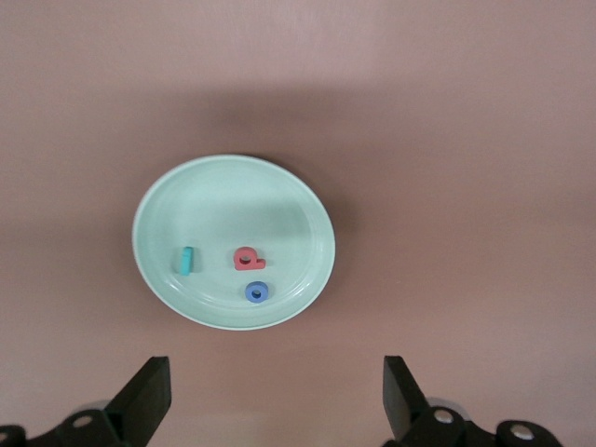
### Would the green plate located at [216, 205] make it through a 400 millimeters-wide passage? Format: JSON
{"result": true}

